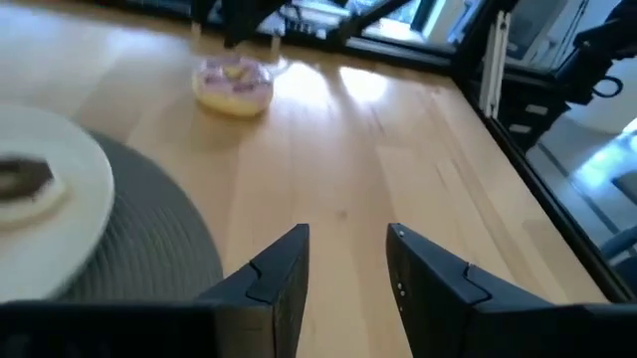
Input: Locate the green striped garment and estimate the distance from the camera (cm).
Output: This photo doesn't show any green striped garment.
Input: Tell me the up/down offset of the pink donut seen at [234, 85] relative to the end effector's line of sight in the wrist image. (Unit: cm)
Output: 3.7 cm up
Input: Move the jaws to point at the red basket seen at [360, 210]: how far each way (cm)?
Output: This image doesn't seem to have a red basket in it.
